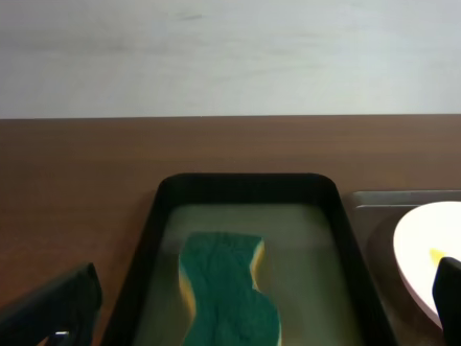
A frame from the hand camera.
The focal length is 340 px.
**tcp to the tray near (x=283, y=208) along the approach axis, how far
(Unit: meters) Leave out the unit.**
0.253

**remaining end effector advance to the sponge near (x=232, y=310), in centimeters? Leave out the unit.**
9.8

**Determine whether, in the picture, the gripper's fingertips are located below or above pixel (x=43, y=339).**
above

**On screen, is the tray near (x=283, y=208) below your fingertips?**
no

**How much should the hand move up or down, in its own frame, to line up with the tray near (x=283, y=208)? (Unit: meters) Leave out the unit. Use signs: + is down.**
0.149

